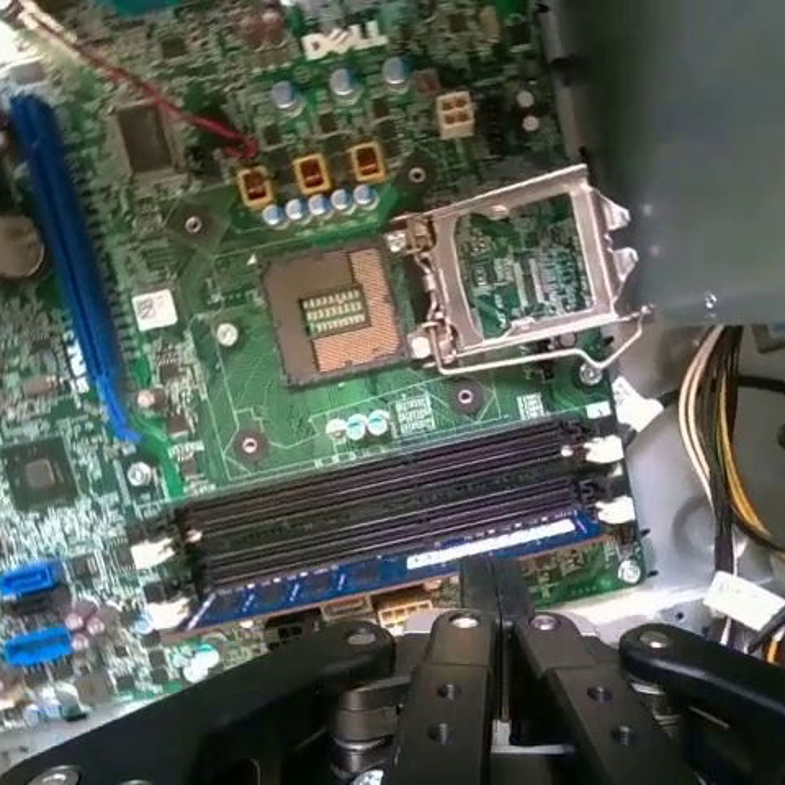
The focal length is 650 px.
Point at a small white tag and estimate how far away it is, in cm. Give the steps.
Location: (735, 597)
Edge pixels: (735, 620), (752, 582)
Apparent size = √((752 - 735)² + (620 - 582)²) = 42 px
Physical size ≈ 1.3 cm
Depth = focal length × physical size / apparent size = 650 × 1.3 / 42 = 20.1 cm
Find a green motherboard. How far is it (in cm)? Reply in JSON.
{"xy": [252, 139], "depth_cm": 20.8}
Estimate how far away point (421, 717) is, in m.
0.084
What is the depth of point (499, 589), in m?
0.144
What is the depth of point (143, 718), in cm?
8.6
